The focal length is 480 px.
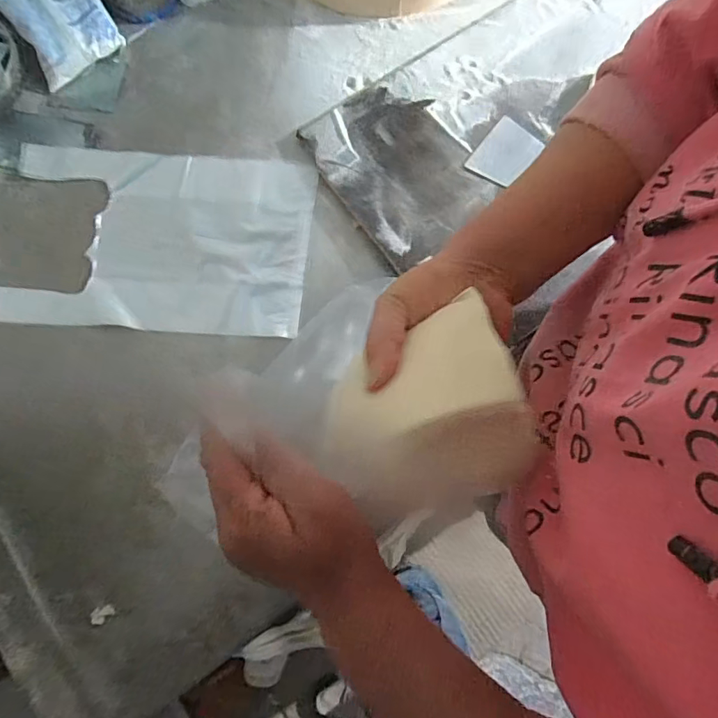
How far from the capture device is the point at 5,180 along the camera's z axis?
0.611 metres

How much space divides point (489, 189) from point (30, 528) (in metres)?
0.609

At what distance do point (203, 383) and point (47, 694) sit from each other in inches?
11.89

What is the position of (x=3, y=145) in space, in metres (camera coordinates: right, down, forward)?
(-0.428, -0.260, 0.617)

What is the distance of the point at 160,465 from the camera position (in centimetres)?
52.6

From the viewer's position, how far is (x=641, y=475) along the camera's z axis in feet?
0.599

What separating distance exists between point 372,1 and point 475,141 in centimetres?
24.3

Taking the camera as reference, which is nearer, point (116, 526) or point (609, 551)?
point (609, 551)

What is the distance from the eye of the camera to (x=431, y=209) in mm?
555

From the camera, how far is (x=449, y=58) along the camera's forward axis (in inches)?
24.17

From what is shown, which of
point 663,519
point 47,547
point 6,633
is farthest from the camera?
point 47,547

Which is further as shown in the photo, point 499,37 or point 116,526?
point 499,37

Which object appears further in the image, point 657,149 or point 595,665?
point 657,149

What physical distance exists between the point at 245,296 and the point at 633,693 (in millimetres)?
486

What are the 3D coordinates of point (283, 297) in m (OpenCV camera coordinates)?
(-0.082, -0.070, 0.549)

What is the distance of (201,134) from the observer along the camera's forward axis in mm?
609

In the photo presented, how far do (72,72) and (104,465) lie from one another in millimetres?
489

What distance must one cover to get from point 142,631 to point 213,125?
0.571 metres

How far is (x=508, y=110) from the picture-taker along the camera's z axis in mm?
593

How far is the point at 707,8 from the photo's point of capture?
24.1 centimetres

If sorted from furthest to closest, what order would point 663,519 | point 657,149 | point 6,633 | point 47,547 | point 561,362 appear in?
point 47,547 > point 6,633 > point 561,362 > point 657,149 > point 663,519

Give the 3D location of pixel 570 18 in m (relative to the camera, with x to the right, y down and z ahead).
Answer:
(0.284, -0.458, 0.627)

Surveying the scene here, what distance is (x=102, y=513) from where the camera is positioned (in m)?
0.521
